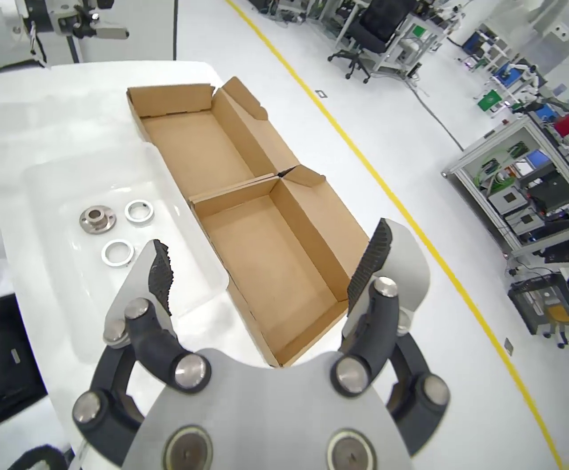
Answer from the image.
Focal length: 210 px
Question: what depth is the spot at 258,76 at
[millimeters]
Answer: 2035

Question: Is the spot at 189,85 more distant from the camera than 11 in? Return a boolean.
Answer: true

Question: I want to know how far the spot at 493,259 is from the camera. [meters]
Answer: 2.041

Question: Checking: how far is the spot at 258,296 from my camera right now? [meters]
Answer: 0.423

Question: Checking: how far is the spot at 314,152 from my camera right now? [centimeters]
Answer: 179.9

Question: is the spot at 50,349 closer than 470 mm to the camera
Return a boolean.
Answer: true

